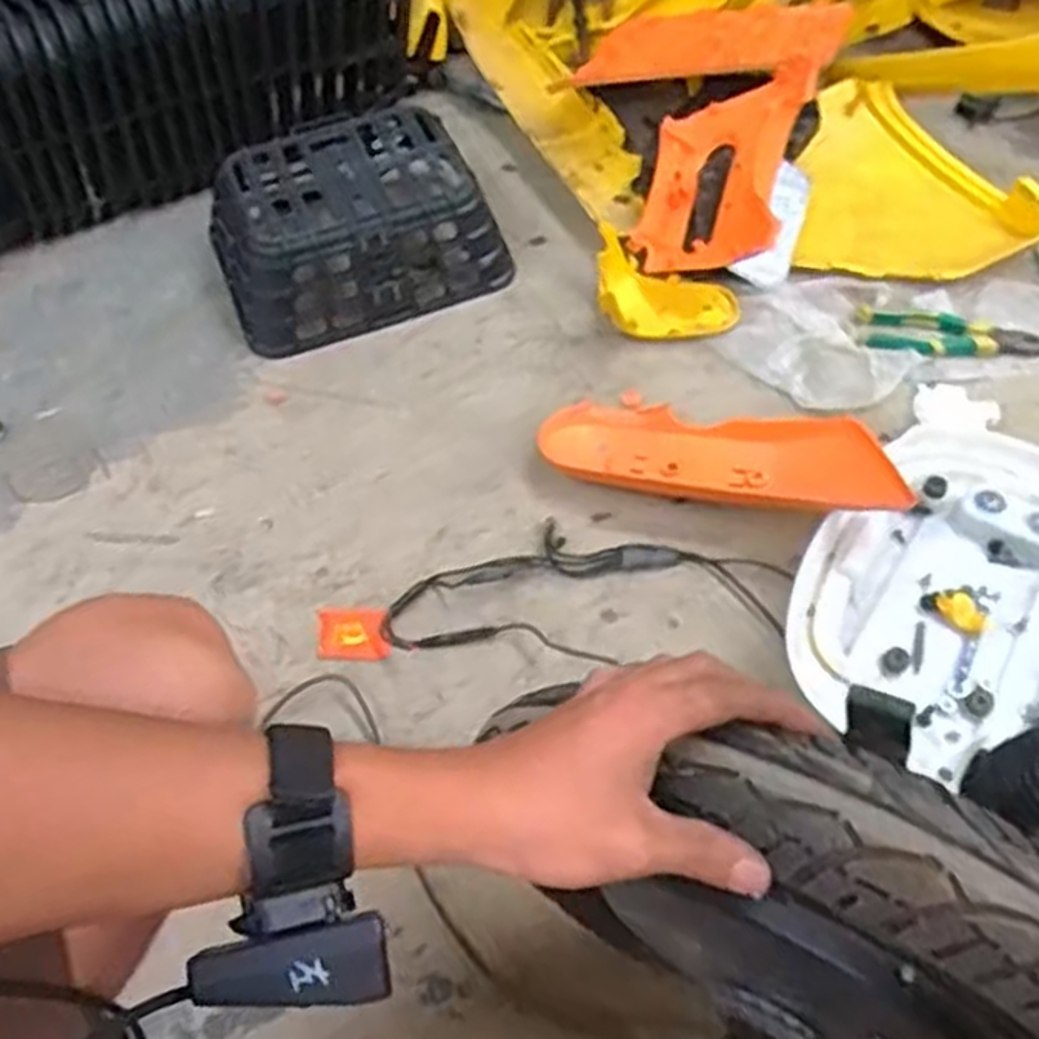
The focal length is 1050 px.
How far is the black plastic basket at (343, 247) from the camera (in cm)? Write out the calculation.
Edge pixels: (220, 270), (478, 184)
Actual size ≈ 30.9 cm
Size in pixels = √((478 - 220)² + (270 - 184)²) = 272 px
Depth = focal length · actual size / size in pixels = 1050 · 30.9 / 272 = 119.3 cm
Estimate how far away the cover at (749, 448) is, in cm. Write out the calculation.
Edge pixels: (537, 443), (898, 472)
Actual size ≈ 34.5 cm
Size in pixels = √((898 - 537)² + (472 - 443)²) = 362 px
Depth = focal length · actual size / size in pixels = 1050 · 34.5 / 362 = 100.1 cm
